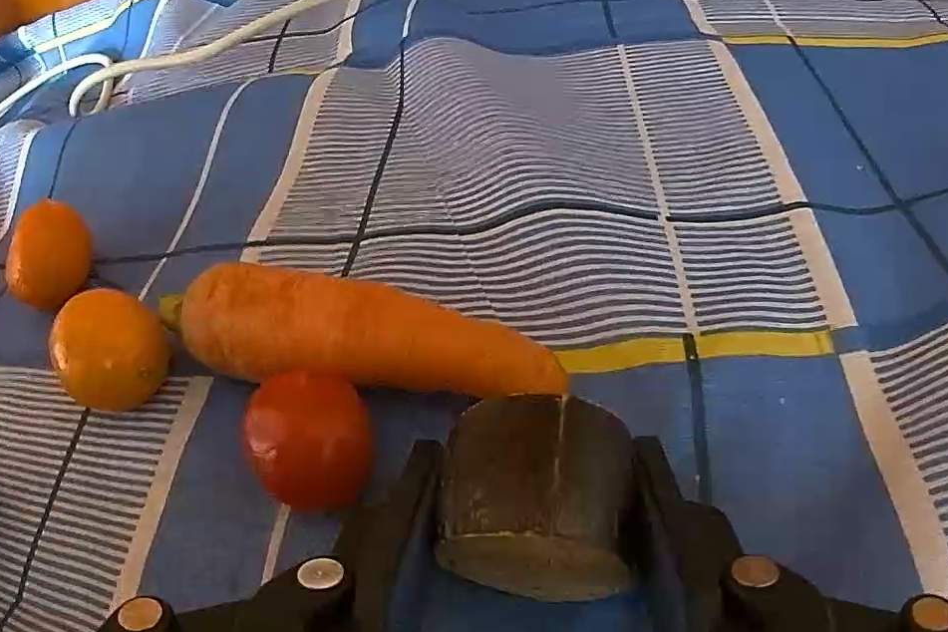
the dark brown chunk at (533, 508) grasp width: 32 mm
the carrot at (356, 331) camera range: 126 mm
the carrot at (356, 331) / the dark brown chunk at (533, 508) distance: 59 mm
